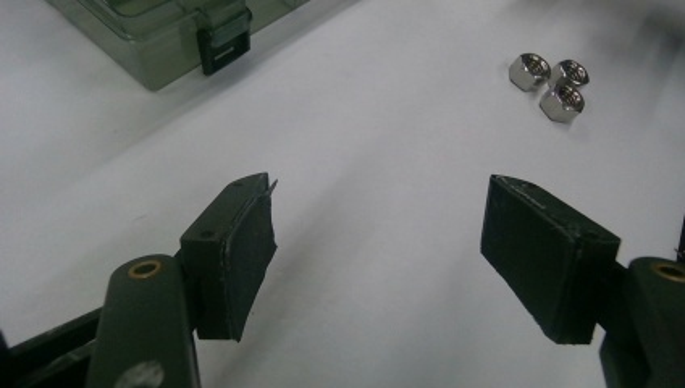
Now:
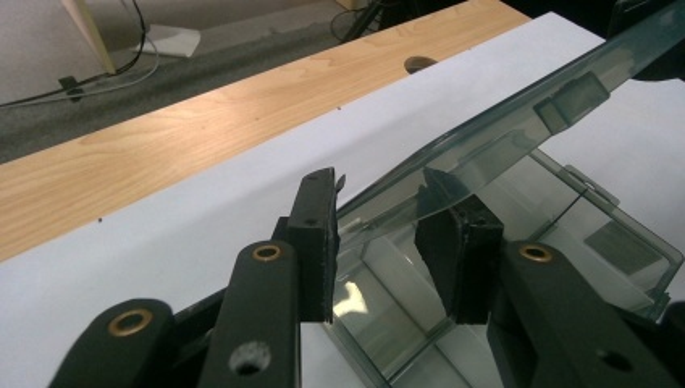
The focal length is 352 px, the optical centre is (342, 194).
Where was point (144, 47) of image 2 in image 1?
out of view
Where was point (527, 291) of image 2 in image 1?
on the gripper
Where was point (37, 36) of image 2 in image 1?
out of view
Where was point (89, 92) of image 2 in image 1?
out of view
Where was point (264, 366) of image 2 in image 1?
on the gripper
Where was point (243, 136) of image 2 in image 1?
out of view
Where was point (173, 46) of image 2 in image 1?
out of view
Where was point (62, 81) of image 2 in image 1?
out of view
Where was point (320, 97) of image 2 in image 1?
out of view
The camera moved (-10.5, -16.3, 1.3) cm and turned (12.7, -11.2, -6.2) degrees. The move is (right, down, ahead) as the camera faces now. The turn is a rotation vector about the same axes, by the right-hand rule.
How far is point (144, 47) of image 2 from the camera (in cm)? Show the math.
Same point in image 1: out of view, so can't triangulate
Depth ~ 139.3 cm
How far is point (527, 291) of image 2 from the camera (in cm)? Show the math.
Same point in image 1: it moves with the camera, so can't triangulate
Depth ~ 6.0 cm
